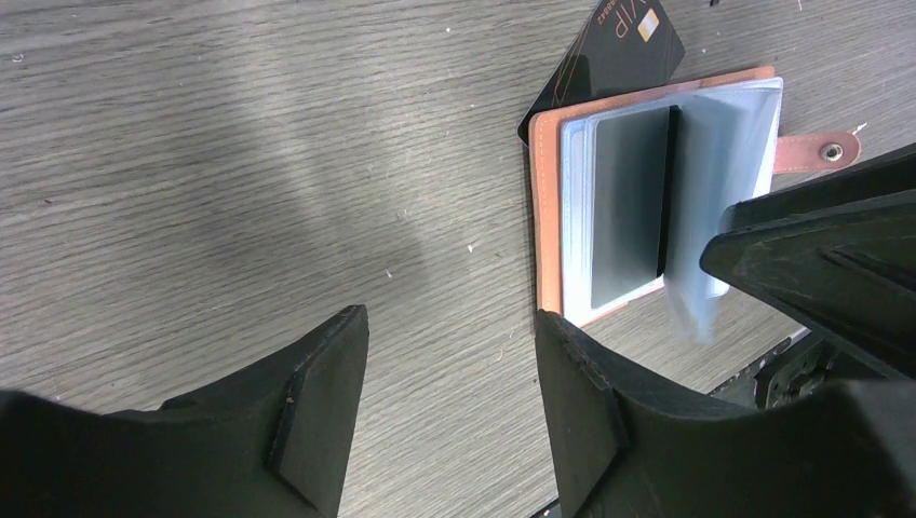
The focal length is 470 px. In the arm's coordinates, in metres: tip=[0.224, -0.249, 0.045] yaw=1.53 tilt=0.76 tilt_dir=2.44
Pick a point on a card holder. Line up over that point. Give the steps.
Card holder: pixel (548, 216)
Where the gripper would land: (405, 287)
Error right in the image ≈ 0.060 m
Error up in the image ≈ 0.022 m
Image right, in the arm's axes = (cos(yaw), sin(yaw)) = (cos(1.53), sin(1.53)) = (0.041, 0.999)
Image up, in the arm's axes = (-sin(yaw), cos(yaw)) = (-0.999, 0.041)
Move = error right × image right + error up × image up = 0.060 × (0.041, 0.999) + 0.022 × (-0.999, 0.041) = (-0.020, 0.061) m
Goal = tip + move = (0.224, -0.249) + (-0.020, 0.061) = (0.204, -0.188) m
Distance to move = √((-0.020)² + 0.061²) = 0.064 m
Lined up already (within 0.02 m)? 0.064 ≥ 0.02, so no
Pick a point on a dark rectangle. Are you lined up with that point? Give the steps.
Dark rectangle: pixel (632, 194)
Where the gripper would land: (405, 287)
Error right in the image ≈ 0.108 m
Error up in the image ≈ 0.028 m
Image right, in the arm's axes = (cos(yaw), sin(yaw)) = (cos(1.53), sin(1.53)) = (0.041, 0.999)
Image up, in the arm's axes = (-sin(yaw), cos(yaw)) = (-0.999, 0.041)
Move = error right × image right + error up × image up = 0.108 × (0.041, 0.999) + 0.028 × (-0.999, 0.041) = (-0.024, 0.109) m
Goal = tip + move = (0.224, -0.249) + (-0.024, 0.109) = (0.200, -0.140) m
Distance to move = √((-0.024)² + 0.109²) = 0.112 m
Lined up (within 0.02 m)? 0.112 ≥ 0.02, so no
